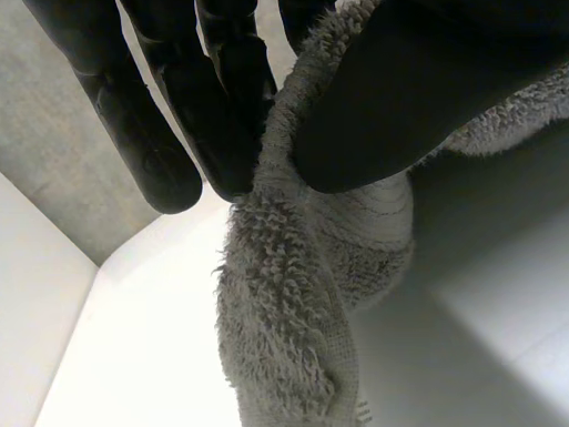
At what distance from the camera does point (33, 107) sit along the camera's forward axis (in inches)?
23.18

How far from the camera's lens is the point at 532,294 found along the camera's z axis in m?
0.172

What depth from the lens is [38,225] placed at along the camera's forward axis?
0.599 meters

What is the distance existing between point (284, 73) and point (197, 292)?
0.391 m

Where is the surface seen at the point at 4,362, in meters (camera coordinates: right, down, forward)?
(-0.260, 0.139, 0.407)

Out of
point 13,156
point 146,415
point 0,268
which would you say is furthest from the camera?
point 13,156

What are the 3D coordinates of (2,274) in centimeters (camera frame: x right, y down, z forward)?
(-31.0, 6.7, 48.0)

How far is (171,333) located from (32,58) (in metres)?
0.445

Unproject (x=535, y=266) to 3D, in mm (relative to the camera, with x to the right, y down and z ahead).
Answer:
(105, 22, 181)

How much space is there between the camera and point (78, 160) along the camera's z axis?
62.4 centimetres

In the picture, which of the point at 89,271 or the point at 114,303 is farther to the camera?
the point at 89,271

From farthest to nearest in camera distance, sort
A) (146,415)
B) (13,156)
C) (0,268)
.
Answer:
(13,156) → (0,268) → (146,415)

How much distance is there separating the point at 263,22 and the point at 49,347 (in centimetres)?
49.2

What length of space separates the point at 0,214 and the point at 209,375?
419mm

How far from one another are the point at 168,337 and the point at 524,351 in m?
0.262

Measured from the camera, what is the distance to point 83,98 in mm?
598

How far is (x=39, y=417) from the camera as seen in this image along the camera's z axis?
39.4 cm

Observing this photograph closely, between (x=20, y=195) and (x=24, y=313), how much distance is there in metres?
0.211

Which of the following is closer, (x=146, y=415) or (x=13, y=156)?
(x=146, y=415)

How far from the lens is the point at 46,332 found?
0.476 m

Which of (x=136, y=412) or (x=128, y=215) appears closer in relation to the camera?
(x=136, y=412)

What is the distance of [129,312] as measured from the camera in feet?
1.433

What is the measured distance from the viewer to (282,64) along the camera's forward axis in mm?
638
